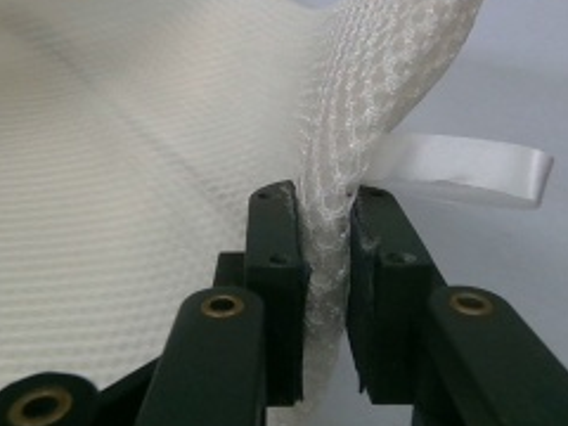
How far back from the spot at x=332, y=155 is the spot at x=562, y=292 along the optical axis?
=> 3.4 cm
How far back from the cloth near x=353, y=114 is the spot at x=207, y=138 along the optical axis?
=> 5.8 cm
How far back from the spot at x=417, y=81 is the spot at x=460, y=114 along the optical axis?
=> 6.8 cm
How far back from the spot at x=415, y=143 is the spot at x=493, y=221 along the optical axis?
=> 3.5 cm
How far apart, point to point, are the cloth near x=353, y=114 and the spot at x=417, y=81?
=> 1.6 cm
